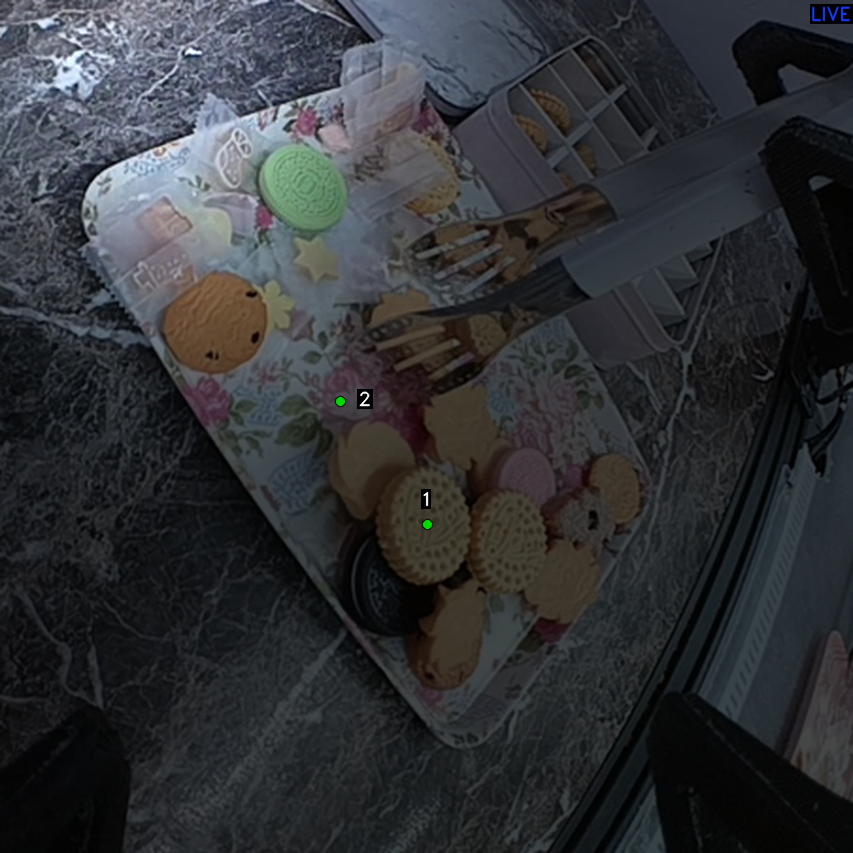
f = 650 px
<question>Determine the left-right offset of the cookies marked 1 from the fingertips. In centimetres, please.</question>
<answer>right 1.7cm</answer>
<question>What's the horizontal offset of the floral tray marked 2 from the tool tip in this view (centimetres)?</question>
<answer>left 1.9cm</answer>
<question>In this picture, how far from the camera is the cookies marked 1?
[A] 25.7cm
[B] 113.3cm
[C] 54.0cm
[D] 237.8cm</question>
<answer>[A] 25.7cm</answer>
